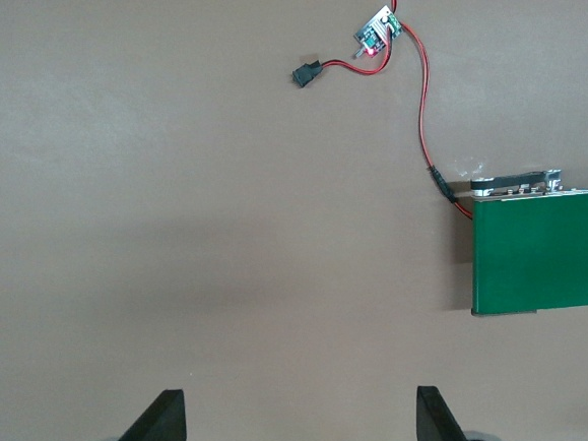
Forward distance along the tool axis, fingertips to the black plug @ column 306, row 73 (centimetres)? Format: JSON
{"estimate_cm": 35.0}
